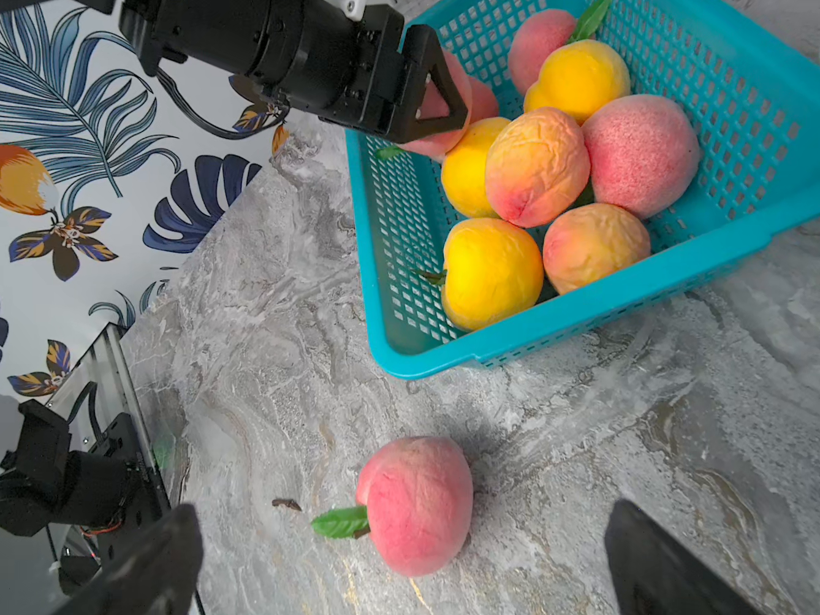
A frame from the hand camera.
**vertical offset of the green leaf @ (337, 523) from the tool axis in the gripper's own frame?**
down: 14.3 centimeters

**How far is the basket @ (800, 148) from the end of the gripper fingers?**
25.5 centimeters

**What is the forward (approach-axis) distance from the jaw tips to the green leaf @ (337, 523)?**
10.4 centimeters

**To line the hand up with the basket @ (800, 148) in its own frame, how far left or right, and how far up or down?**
right: 19.6 centimeters and up: 5.6 centimeters

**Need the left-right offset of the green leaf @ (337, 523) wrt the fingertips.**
left: 4.4 centimeters

